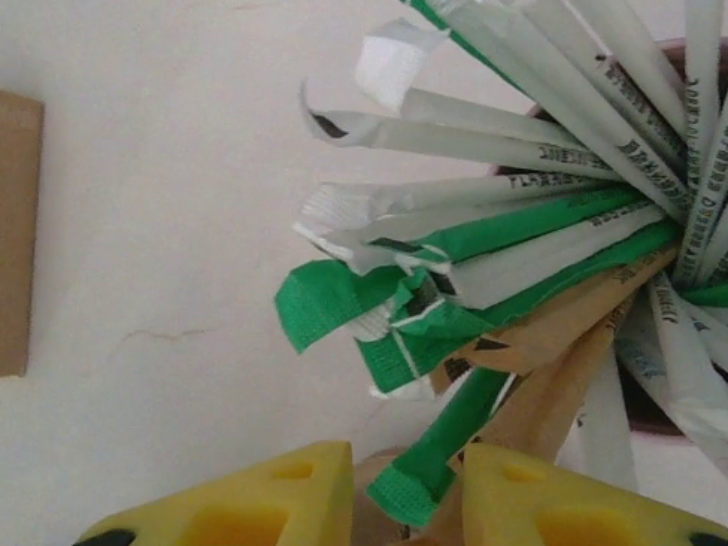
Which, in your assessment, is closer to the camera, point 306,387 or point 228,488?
point 228,488

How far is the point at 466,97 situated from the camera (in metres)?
0.32

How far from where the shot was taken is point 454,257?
113 millimetres

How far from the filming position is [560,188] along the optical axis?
16.8cm

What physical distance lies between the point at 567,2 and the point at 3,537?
0.52 m

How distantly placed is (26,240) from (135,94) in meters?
0.14

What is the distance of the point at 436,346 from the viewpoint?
0.368 feet

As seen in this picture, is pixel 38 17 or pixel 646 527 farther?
pixel 38 17

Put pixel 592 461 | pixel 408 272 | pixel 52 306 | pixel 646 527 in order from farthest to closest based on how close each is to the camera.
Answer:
pixel 52 306, pixel 592 461, pixel 408 272, pixel 646 527

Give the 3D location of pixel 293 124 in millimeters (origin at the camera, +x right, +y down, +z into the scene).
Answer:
(-44, -92, 364)

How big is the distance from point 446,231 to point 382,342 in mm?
26

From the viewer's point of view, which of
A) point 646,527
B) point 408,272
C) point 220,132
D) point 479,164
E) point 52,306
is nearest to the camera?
point 646,527

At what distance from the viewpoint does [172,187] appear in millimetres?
399

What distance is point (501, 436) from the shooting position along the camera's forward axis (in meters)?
0.11

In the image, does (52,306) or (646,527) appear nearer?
(646,527)

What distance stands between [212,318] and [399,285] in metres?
0.29

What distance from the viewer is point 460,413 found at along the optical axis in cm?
11.8

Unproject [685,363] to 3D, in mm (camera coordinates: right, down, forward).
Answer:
(71, 20, 126)

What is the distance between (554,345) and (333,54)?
0.28 m

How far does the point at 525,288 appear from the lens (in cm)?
12.6

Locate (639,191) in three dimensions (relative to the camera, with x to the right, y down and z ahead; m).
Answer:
(0.092, -0.027, 0.190)

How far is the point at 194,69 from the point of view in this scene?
0.40 metres

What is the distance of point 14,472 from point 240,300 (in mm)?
234
